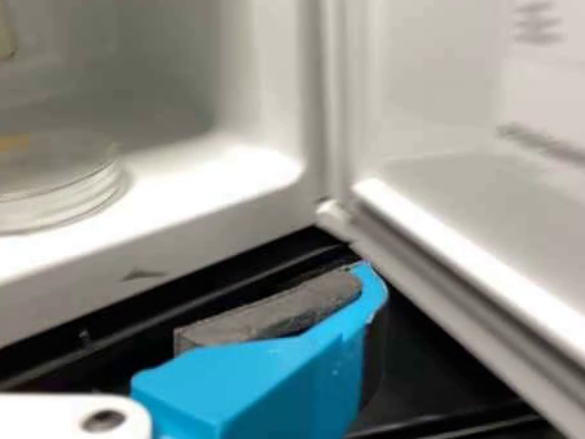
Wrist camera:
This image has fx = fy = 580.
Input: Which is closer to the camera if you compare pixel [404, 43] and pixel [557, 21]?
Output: pixel [557, 21]
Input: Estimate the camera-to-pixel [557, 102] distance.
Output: about 162 millimetres
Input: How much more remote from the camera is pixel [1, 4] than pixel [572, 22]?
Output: about 306 millimetres
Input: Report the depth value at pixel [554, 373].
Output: about 190 millimetres
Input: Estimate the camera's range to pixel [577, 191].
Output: about 163 millimetres
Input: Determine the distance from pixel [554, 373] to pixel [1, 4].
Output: about 466 millimetres
